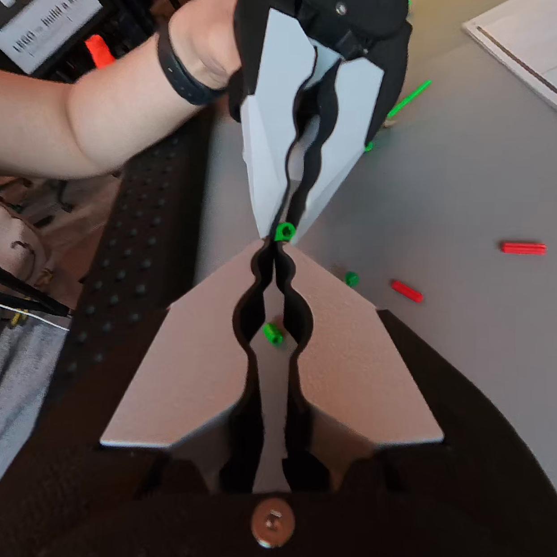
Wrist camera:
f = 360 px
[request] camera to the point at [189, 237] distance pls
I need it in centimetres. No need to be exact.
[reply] 27 cm
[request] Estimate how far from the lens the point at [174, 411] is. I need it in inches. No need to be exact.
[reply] 3 in
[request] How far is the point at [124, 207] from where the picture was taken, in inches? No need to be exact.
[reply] 13 in
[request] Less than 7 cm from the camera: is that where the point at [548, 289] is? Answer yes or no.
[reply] no
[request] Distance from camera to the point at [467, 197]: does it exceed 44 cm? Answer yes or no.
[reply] no
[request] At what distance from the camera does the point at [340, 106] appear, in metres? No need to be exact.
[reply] 0.17 m
